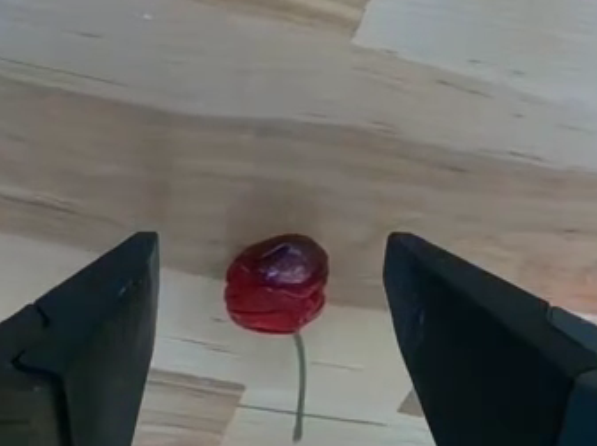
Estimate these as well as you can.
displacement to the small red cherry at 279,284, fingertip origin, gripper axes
0.1 inches left, 0.1 inches down, 0.2 inches back
